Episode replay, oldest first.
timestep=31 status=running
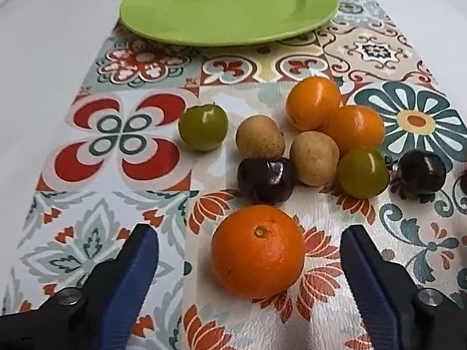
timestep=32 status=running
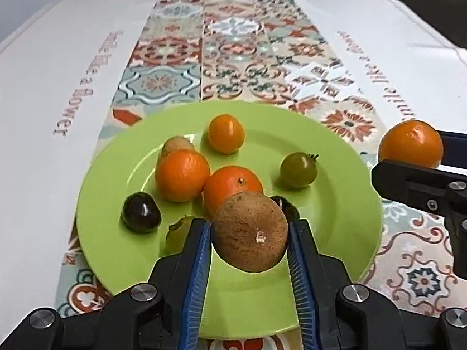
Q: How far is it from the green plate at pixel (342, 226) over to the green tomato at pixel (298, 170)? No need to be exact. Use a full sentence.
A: The straight-line distance between the green plate at pixel (342, 226) and the green tomato at pixel (298, 170) is 5 cm.
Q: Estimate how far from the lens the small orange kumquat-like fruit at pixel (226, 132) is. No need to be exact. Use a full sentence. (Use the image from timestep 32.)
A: The range from the camera to the small orange kumquat-like fruit at pixel (226, 132) is 28 cm.
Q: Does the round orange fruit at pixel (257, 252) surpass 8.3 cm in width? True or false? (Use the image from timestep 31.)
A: False
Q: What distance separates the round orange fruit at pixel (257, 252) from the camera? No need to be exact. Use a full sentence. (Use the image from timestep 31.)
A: The depth of the round orange fruit at pixel (257, 252) is 12 cm.
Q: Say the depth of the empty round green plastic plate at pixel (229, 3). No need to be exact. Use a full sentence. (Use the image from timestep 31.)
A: Judging by eye, the empty round green plastic plate at pixel (229, 3) is 33 cm from the camera.
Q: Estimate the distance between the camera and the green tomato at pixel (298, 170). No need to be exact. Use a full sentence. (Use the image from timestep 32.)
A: The depth of the green tomato at pixel (298, 170) is 25 cm.
